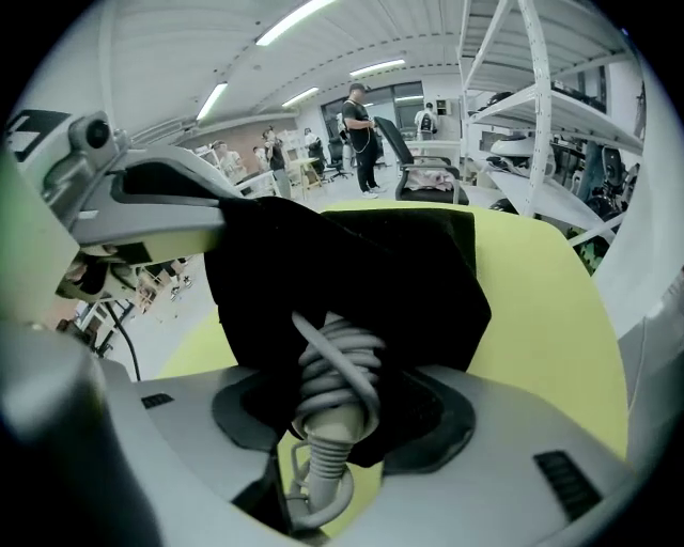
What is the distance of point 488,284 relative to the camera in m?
0.174

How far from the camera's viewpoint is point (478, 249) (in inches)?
8.59

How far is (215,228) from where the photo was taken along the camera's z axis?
68 millimetres

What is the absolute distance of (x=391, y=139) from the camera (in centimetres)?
83.3

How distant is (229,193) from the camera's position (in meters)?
0.081

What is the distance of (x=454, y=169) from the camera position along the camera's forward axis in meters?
0.718

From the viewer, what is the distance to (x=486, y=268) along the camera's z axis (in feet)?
0.625

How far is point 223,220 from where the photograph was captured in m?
0.071
